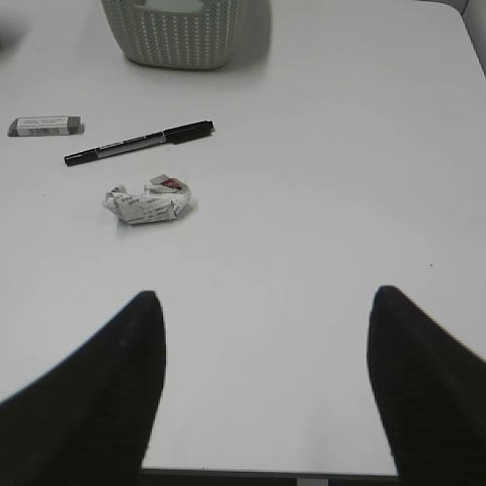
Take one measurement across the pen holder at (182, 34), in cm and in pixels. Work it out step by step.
Actual size ~ 12.7 cm
Opposite edges: (113, 34), (240, 34)
Size in pixels = 240 - 113 = 127 px
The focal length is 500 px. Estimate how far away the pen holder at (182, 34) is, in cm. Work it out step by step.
Distance from the camera = focal length * actual size / size in pixels = 500 * 12.7 / 127 = 50.0 cm
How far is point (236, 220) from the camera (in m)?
0.421
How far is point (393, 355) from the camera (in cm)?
10.3
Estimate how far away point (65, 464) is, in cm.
6.4
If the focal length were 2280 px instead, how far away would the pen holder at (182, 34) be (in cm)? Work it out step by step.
Distance from the camera = focal length * actual size / size in pixels = 2280 * 12.7 / 127 = 228.0 cm
